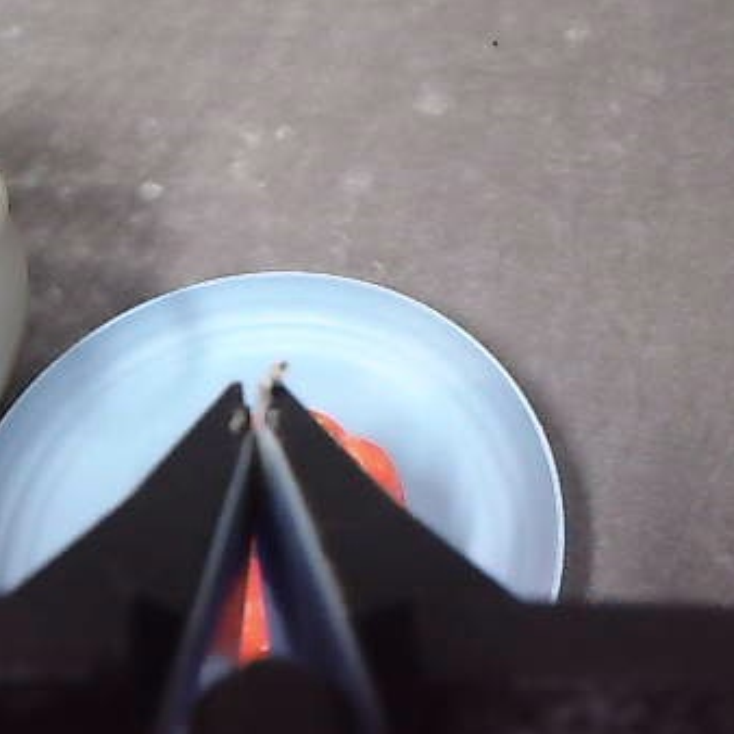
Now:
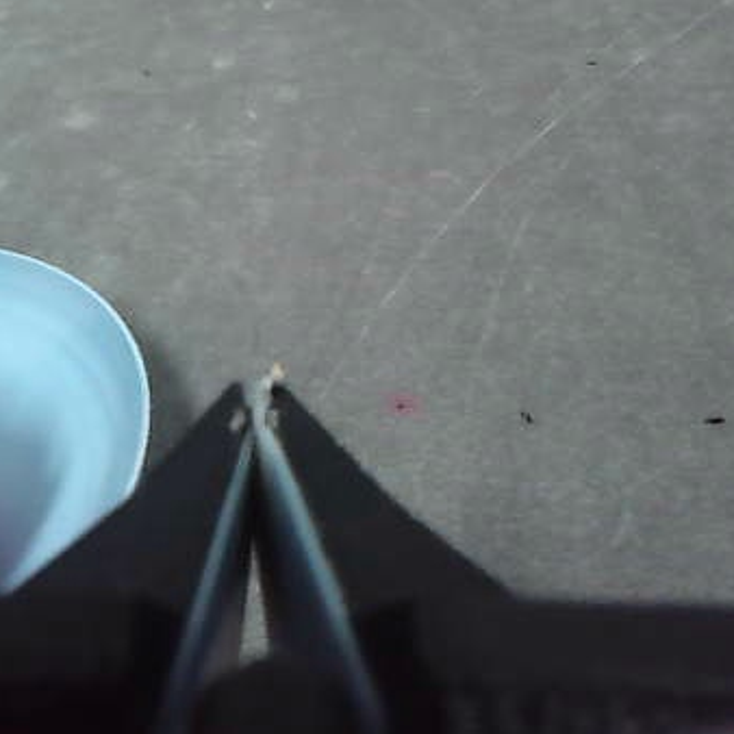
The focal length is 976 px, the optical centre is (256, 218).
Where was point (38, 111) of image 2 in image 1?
[391, 89]
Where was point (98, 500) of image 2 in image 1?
[508, 566]
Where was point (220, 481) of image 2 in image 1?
on the gripper
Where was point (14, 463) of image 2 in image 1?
[423, 508]
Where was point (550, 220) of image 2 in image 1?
out of view
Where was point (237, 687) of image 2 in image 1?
on the gripper
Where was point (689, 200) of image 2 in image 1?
out of view
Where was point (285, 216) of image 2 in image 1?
[660, 248]
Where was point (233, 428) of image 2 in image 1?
on the gripper
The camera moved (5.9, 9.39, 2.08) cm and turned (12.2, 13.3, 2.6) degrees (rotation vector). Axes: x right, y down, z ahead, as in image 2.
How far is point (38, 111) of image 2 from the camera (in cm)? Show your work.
Same point in image 1: (391, 89)
Lens distortion: small
With the camera's turn undone = (391, 89) rotated by (-12.2, -13.3, -2.6) degrees = (161, 298)
Parallax in y = 298 - 111 = 187 px
Pixels from centre = 298 - 218 = 80 px
Depth = (focal length · move down - pixels from centre · move ahead) / parallax = (976 · 9.39 - 80 · 2.08) / 187 = (9164.64 - 166.4) / 187 = 8998.24 / 187 = 48.1 cm
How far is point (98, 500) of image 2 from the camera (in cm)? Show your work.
Same point in image 1: (508, 566)
Lens distortion: small
With the camera's turn undone = (508, 566) rotated by (-12.2, -13.3, -2.6) degrees = (310, 798)
Parallax in y = 798 - 500 = 298 px
Pixels from centre = 798 - 218 = 580 px
Depth = (focal length · move down - pixels from centre · move ahead) / parallax = (976 · 9.39 - 580 · 2.08) / 298 = (9164.64 - 1206.4) / 298 = 7958.24 / 298 = 26.7 cm
